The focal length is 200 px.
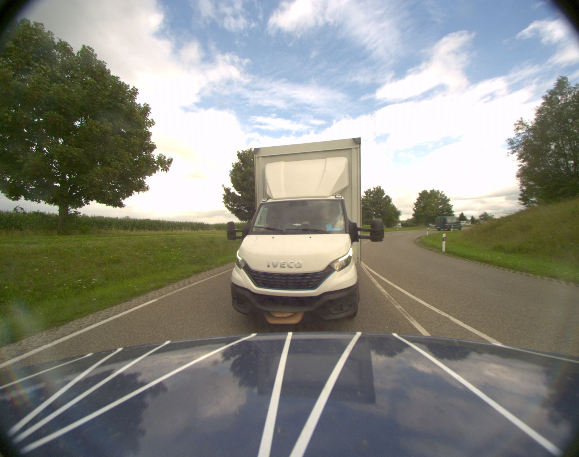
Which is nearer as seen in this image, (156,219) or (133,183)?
(133,183)

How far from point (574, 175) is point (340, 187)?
24151 millimetres

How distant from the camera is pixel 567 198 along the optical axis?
1565cm

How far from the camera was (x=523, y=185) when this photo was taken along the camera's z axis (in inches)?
734

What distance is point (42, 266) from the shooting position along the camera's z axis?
5546 millimetres

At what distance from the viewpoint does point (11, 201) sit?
10.2 meters

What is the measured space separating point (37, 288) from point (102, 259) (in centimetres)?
184

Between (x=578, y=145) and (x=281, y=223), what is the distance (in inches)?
939

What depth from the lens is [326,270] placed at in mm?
2692

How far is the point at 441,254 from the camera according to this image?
11802mm

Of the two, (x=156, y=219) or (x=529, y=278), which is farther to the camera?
(x=156, y=219)

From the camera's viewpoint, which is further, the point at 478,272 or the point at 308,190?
the point at 478,272

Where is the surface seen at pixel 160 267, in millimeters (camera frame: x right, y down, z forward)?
(-4986, 1421, 7796)

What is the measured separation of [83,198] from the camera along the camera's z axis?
38.1ft

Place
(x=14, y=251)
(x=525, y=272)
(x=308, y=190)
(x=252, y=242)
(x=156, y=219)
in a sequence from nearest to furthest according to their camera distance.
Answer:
(x=252, y=242), (x=308, y=190), (x=14, y=251), (x=525, y=272), (x=156, y=219)

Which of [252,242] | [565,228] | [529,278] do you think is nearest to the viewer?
[252,242]

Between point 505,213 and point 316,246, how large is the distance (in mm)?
23982

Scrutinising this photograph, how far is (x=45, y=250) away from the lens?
240 inches

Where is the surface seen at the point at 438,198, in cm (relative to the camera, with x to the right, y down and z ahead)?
(4222, -918, 5803)

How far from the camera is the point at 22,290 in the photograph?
4736mm

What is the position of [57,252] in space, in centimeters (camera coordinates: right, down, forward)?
(-705, 67, 615)

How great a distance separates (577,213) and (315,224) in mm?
17118

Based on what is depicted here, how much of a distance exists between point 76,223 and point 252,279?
1447cm
